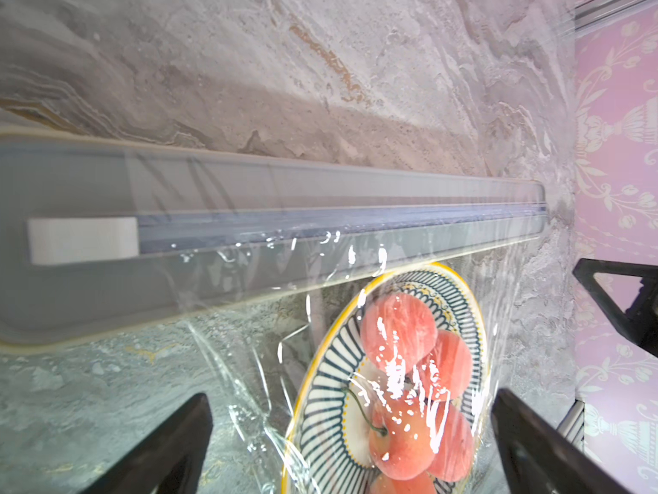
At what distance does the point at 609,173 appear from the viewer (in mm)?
506

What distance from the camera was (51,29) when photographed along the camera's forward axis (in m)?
0.122

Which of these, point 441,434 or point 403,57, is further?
point 403,57

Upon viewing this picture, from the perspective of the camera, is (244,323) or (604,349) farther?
(604,349)

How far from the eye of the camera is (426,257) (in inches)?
6.57

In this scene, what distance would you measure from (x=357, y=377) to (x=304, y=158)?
14.0cm

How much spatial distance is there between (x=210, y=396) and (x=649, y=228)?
0.722 metres

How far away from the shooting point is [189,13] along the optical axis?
14.7 cm

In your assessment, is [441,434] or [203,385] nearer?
[203,385]

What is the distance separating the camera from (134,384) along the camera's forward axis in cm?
14.2

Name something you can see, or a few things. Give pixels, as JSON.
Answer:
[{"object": "white slider", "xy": [81, 241]}, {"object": "long pale grey dispenser box", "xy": [257, 185]}]

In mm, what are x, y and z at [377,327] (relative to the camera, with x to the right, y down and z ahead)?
(32, 49, 186)

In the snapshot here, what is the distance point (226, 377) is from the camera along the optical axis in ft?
0.539

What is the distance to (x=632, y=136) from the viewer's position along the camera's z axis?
474mm

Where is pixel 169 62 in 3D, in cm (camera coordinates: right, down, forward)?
(-7.6, -8.3, 14.3)

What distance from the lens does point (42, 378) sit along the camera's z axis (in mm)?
126

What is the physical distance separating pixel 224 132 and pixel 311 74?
7.1 centimetres

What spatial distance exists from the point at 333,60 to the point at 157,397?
211 mm
